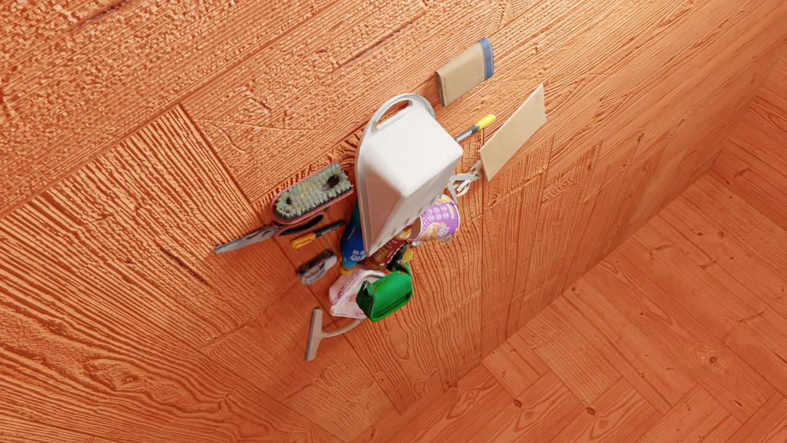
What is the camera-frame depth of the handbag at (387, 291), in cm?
126.6
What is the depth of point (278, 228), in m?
0.97
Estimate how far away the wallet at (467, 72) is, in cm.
100.8
